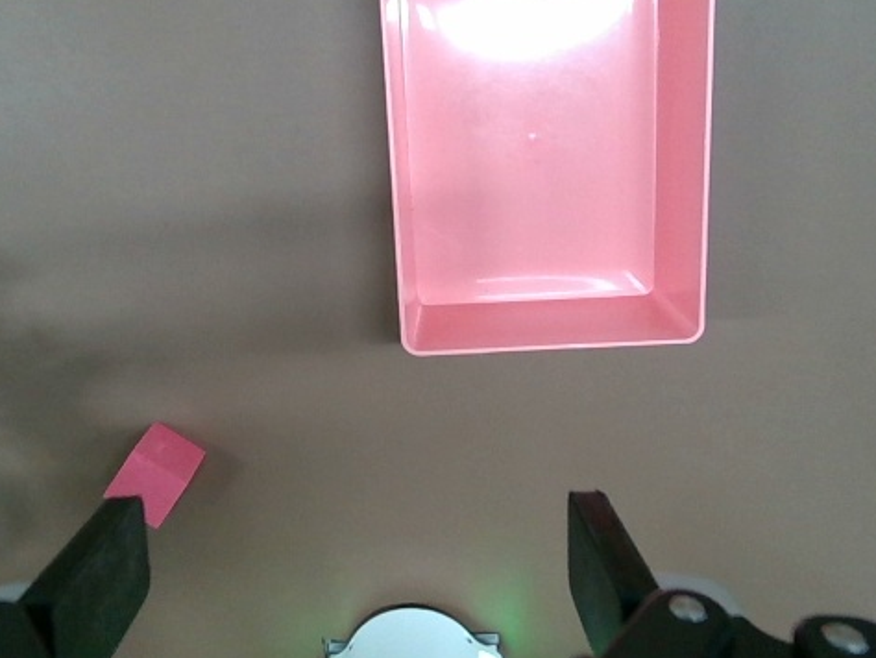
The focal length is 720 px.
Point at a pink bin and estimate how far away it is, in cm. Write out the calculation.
Location: (551, 47)
Endpoints: (390, 144), (709, 127)
Size in the image = sqrt((709 - 390)^2 + (144 - 127)^2) = 319 px
Actual size: about 25.3 cm
Distance = focal length * actual size / size in the image = 720 * 25.3 / 319 = 57.1 cm
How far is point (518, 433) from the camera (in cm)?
69.9
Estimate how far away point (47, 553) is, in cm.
75.0
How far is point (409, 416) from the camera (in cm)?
69.9
